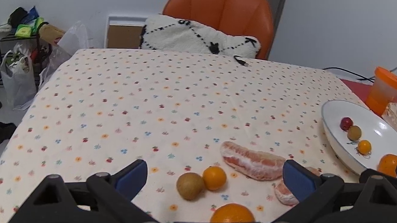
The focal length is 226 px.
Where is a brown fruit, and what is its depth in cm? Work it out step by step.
Pixel: (190, 186)
Endpoints: (177, 191), (204, 182)
Size in pixels = sqrt((204 - 177)^2 + (191 - 182)^2) = 28 px
True size: about 2.7 cm
Depth = focal length * true size / size in pixels = 226 * 2.7 / 28 = 21.8 cm
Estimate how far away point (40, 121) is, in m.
0.236
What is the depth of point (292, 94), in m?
0.449
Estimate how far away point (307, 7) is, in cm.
140.2
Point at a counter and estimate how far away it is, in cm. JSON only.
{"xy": [158, 101], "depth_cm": 33.4}
